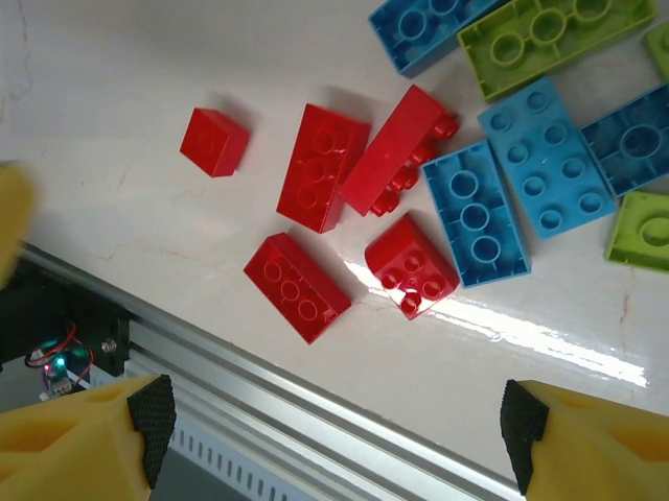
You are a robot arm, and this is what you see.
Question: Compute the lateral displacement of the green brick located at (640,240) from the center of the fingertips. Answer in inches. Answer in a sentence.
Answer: Centering the tool tip on the green brick located at (640,240) calls for a sideways translation of 5.0 inches to the right.

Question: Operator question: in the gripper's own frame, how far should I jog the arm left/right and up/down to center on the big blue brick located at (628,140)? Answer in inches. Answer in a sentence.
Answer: In the gripper's frame, pointing the fingers straight at the big blue brick located at (628,140) calls for a shift of 4.5 inches to the right and 1.5 inches up.

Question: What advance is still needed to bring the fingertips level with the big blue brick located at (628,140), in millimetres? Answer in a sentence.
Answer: Along the gripper's pointing direction, the big blue brick located at (628,140) lies ahead of the fingertips by 94 millimetres.

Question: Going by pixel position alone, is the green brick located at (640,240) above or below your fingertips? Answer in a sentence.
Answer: In the camera image, the green brick located at (640,240) is above the fingertips.

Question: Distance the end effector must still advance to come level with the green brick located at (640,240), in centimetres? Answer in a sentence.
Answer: The green brick located at (640,240) lies ahead of the gripper tips, along the gripper axis, by 8.6 centimetres.

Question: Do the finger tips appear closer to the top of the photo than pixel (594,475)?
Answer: Yes.

